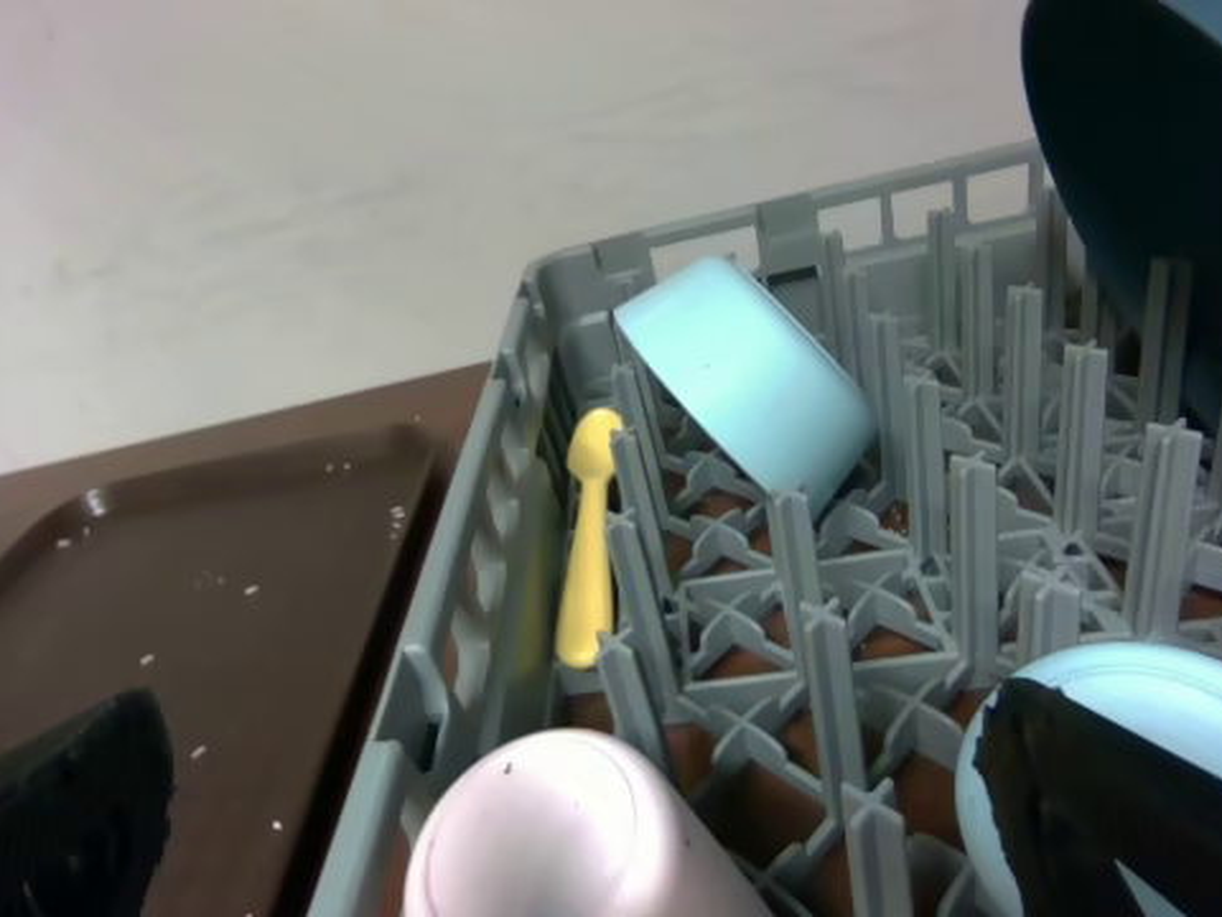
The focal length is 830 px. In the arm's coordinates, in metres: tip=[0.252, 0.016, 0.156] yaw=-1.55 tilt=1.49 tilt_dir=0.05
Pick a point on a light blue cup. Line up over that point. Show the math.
Light blue cup: pixel (734, 357)
Spot straight below the gripper: below the image
Gap right in the image ≈ 0.047 m
Gap up in the image ≈ 0.215 m
Image right, in the arm's axes = (cos(yaw), sin(yaw)) = (cos(-1.55), sin(-1.55)) = (0.021, -1.000)
Image up, in the arm's axes = (-sin(yaw), cos(yaw)) = (1.000, 0.021)
Move = gap right × image right + gap up × image up = 0.047 × (0.021, -1.000) + 0.215 × (1.000, 0.021) = (0.216, -0.042) m
Goal = tip + move = (0.252, 0.016) + (0.216, -0.042) = (0.468, -0.026) m
Distance to move = √(0.216² + (-0.042)²) = 0.220 m
Lined up already (within 0.02 m)? 0.220 ≥ 0.02, so no
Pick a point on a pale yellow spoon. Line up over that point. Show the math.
Pale yellow spoon: pixel (586, 589)
Spot straight below the gripper: below the image
Gap right in the image ≈ -0.030 m
Gap up in the image ≈ 0.201 m
Image right, in the arm's axes = (cos(yaw), sin(yaw)) = (cos(-1.55), sin(-1.55)) = (0.021, -1.000)
Image up, in the arm's axes = (-sin(yaw), cos(yaw)) = (1.000, 0.021)
Move = gap right × image right + gap up × image up = -0.030 × (0.021, -1.000) + 0.201 × (1.000, 0.021) = (0.200, 0.034) m
Goal = tip + move = (0.252, 0.016) + (0.200, 0.034) = (0.452, 0.050) m
Distance to move = √(0.200² + 0.034²) = 0.203 m
Lined up already (within 0.02 m)? 0.203 ≥ 0.02, so no
